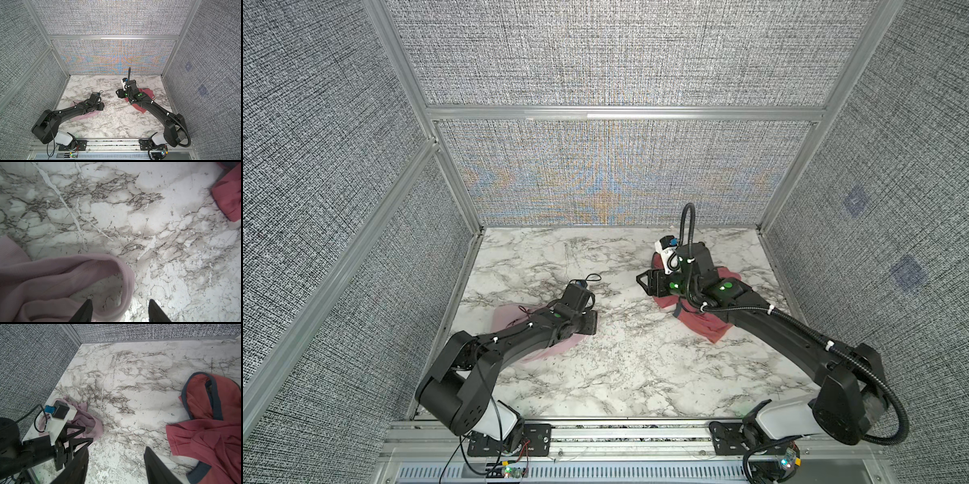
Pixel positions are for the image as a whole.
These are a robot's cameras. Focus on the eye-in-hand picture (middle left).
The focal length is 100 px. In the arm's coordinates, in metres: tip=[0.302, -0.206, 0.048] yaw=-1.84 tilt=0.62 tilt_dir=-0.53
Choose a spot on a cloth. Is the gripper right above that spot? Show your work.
Cloth: pixel (37, 281)
Where the gripper would land: (112, 292)
Offset right in the picture ≈ -0.086 m
Offset up in the picture ≈ 0.021 m
Picture right, in the arm's axes = (cos(yaw), sin(yaw)) = (cos(-1.84), sin(-1.84)) = (-0.266, -0.964)
Picture up, in the arm's axes = (-sin(yaw), cos(yaw)) = (0.964, -0.266)
Move = offset right · picture right + offset up · picture up = -0.086 · (-0.266, -0.964) + 0.021 · (0.964, -0.266) = (0.043, 0.077) m
Goal = tip + move = (0.302, -0.206) + (0.043, 0.077) = (0.345, -0.129) m
Length of the move = √(0.043² + 0.077²) = 0.088 m
Lined up (within 0.02 m)? 0.088 ≥ 0.02, so no
